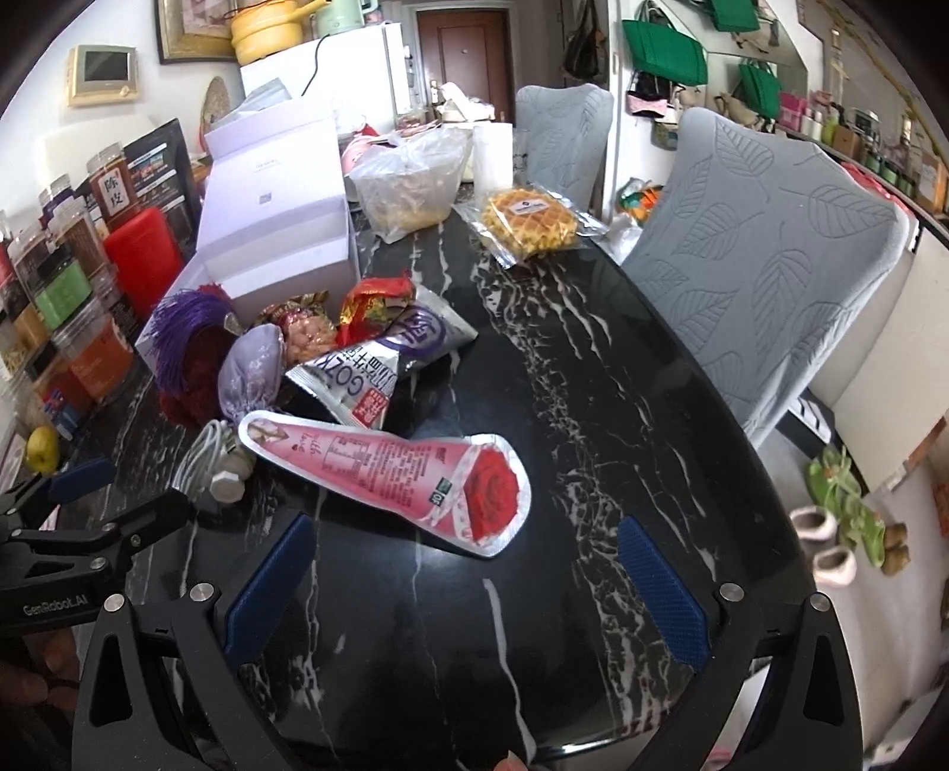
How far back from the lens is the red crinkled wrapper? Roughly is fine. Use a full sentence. The z-distance from the camera to the red crinkled wrapper is 21 cm.
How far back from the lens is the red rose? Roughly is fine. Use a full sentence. The z-distance from the camera to the red rose is 18 cm.
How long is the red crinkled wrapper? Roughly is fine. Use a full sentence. Lengthwise, the red crinkled wrapper comes in at around 6 cm.
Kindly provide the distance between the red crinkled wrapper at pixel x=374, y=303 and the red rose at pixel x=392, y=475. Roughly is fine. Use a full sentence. The vector from the red crinkled wrapper to the red rose has a length of 11 cm.
